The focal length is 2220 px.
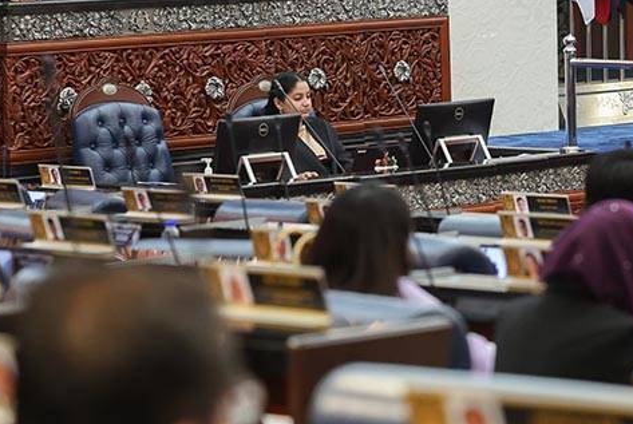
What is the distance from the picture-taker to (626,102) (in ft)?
46.9

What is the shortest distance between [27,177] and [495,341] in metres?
7.20

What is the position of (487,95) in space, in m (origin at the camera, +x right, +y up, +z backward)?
(1.10, 0.75, -14.19)

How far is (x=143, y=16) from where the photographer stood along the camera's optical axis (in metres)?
11.4

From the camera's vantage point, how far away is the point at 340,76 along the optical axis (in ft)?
40.4

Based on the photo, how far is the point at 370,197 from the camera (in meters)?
4.37

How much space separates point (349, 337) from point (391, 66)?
9.13 m

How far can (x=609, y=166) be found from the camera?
5.09m

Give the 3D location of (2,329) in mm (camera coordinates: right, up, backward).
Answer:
(-566, -212, -4041)

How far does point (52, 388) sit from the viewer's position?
5.86ft

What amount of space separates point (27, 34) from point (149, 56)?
2.50 feet

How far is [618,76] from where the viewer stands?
15982 mm

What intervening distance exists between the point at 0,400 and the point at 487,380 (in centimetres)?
77

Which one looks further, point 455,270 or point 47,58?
point 47,58

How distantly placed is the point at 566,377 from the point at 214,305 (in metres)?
1.98

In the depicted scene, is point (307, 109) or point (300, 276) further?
point (307, 109)

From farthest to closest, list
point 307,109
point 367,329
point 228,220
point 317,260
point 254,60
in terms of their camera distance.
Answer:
point 254,60
point 307,109
point 228,220
point 317,260
point 367,329

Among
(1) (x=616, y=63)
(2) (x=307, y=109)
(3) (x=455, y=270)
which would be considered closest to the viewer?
(3) (x=455, y=270)

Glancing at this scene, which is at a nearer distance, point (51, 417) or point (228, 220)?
point (51, 417)

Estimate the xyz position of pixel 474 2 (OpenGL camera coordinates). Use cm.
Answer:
(101, 134, -1415)

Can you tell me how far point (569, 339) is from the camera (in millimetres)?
3813

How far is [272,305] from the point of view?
13.0 ft

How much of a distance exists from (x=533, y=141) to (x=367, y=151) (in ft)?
9.03
